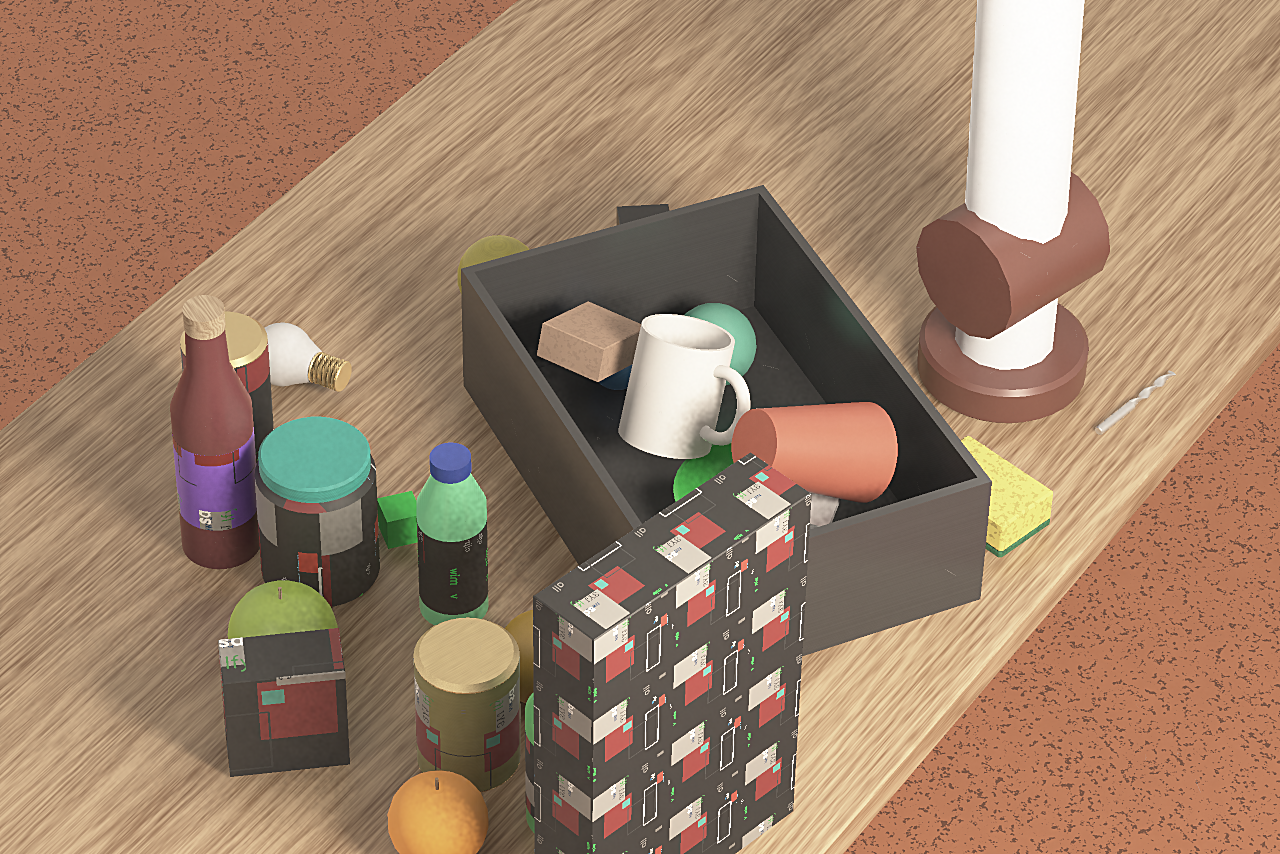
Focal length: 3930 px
Camera distance of the box at (284, 702)? Give it in feet.
=> The camera is separated from the box at (284, 702) by 9.0 feet.
The can at (468, 701) — depth? Give it in feet.
=> From the lens, the can at (468, 701) is about 8.9 feet away.
Judge whether the cube at (398, 519) lies more than 20 feet away from the camera. Reply YES or NO.
=> NO.
